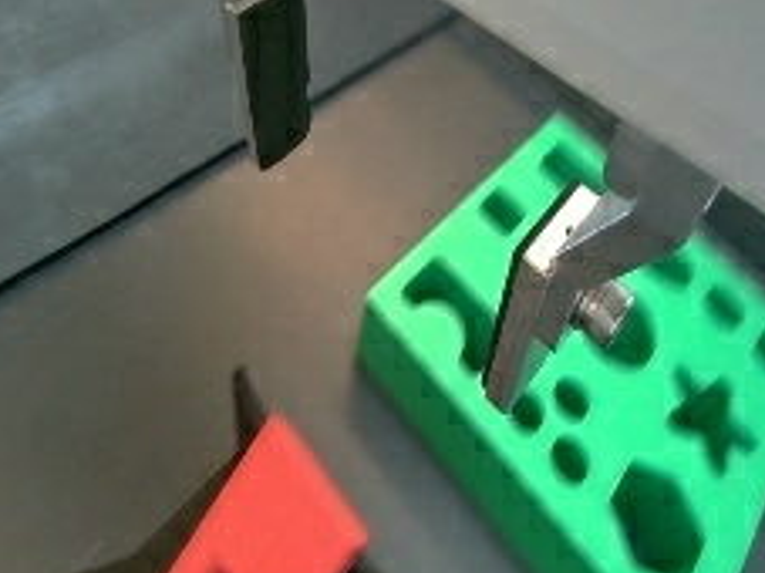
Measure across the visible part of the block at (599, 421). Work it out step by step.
Physical size ≈ 24.1 cm
Endpoints: (492, 521), (749, 282)
Size in the image = √((749 − 492)² + (521 − 282)²) = 351 px
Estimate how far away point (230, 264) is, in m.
0.380
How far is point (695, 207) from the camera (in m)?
0.084
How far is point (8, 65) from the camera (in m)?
0.334
